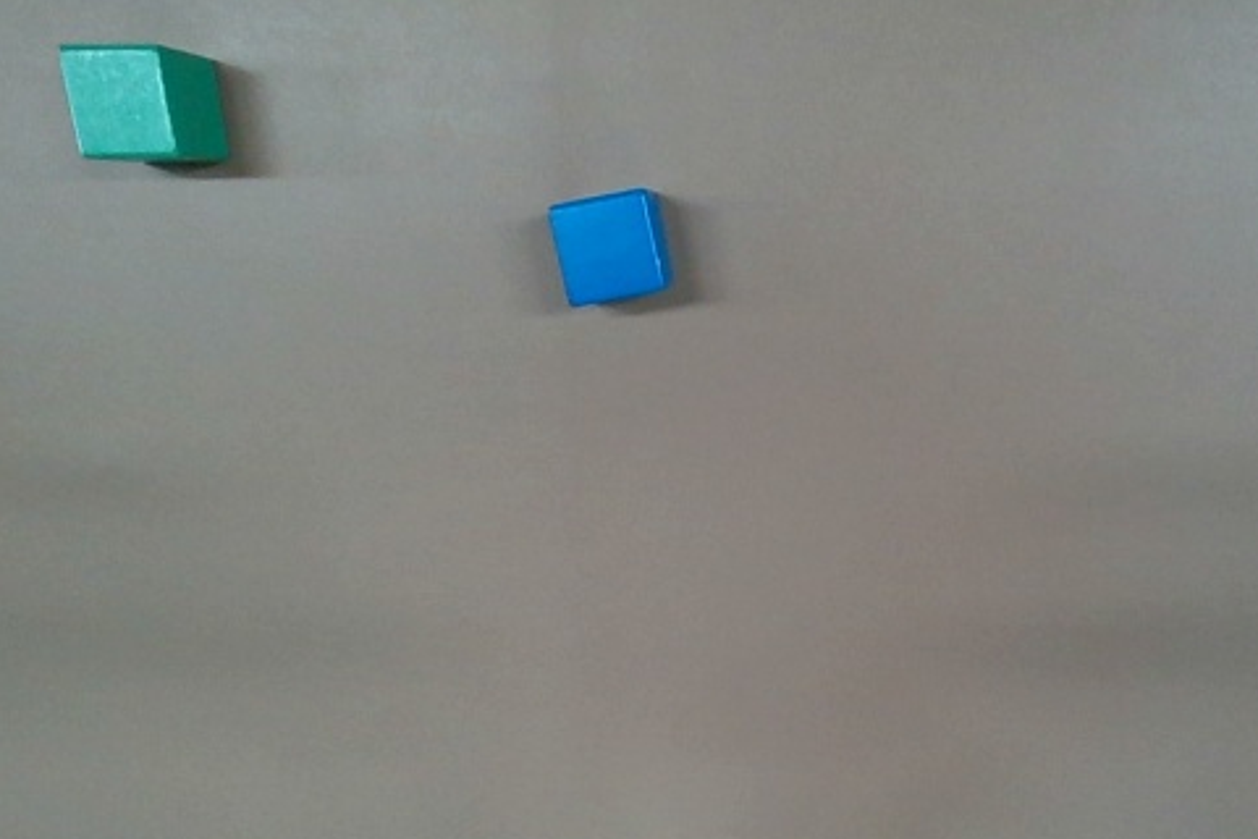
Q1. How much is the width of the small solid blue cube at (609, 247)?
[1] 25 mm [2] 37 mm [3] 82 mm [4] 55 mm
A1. [4]

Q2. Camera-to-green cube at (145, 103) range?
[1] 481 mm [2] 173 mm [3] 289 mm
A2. [1]

